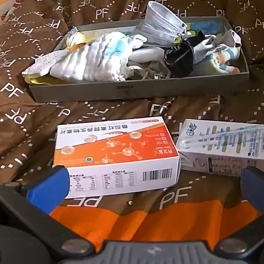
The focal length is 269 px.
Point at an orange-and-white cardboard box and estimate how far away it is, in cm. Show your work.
Position in the image: (115, 154)
Edges: (53, 163), (178, 152)
Size in pixels = √((178 - 53)² + (163 - 152)²) = 125 px
Physical size ≈ 12.7 cm
Distance from the camera = focal length · physical size / size in pixels = 269 · 12.7 / 125 = 27.3 cm
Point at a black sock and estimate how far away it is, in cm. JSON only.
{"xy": [181, 60], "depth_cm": 37.6}
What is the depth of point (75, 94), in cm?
41.4
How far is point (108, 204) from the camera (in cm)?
26.0
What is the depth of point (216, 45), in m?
0.40
